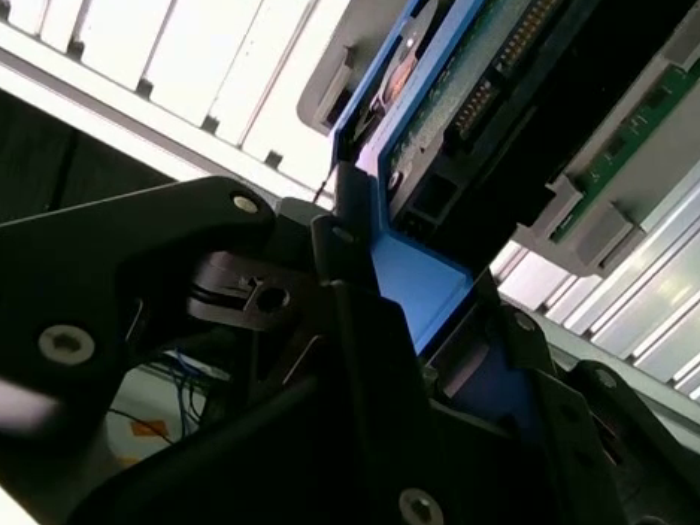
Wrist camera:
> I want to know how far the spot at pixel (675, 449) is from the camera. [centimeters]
Approx. 10.4 centimeters
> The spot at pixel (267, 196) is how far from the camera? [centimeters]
Approx. 35.5 centimeters
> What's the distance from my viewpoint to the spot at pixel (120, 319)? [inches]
Approx. 3.0 inches
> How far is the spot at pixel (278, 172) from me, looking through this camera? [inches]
Approx. 13.7 inches
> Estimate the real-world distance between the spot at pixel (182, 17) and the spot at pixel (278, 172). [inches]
Approx. 3.8 inches
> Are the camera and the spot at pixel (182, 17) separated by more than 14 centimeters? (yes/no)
Yes
